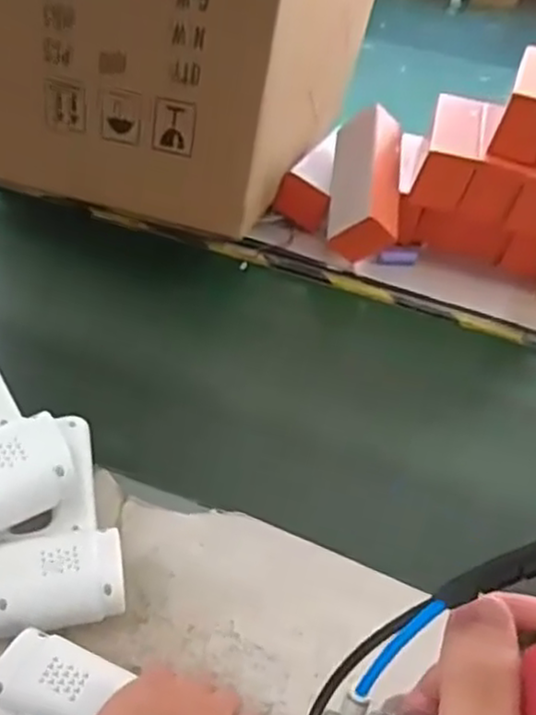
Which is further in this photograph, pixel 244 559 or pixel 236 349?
pixel 236 349

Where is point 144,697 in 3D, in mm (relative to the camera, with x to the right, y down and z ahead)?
(-75, 214, 390)

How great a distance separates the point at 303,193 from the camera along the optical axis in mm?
991

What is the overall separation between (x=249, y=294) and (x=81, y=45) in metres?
0.33

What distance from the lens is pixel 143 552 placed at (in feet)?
1.79

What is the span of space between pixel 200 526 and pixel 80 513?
11.2 cm

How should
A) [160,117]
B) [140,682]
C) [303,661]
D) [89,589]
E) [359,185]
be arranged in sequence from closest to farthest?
1. [140,682]
2. [89,589]
3. [303,661]
4. [160,117]
5. [359,185]

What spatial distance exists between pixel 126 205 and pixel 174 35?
0.18 m

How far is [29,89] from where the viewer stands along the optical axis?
33.84 inches

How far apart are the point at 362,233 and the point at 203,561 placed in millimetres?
494

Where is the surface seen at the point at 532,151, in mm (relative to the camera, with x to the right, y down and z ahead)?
(287, -214, 924)

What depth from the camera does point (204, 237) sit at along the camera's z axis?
93.8 centimetres

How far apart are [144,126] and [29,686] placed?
0.63 m

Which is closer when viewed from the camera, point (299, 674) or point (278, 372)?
point (299, 674)

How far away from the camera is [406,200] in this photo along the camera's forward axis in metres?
0.96

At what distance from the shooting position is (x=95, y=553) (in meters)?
0.47

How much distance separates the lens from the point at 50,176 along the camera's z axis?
888 millimetres

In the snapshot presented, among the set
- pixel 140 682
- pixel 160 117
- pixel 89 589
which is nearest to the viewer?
pixel 140 682

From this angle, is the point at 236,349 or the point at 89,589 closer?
the point at 89,589

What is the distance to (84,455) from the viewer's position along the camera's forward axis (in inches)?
21.82

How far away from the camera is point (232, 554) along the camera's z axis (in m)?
0.56

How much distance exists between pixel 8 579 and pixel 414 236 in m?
0.75

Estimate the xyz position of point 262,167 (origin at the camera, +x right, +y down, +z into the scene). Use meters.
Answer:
(-0.016, -0.204, 0.863)
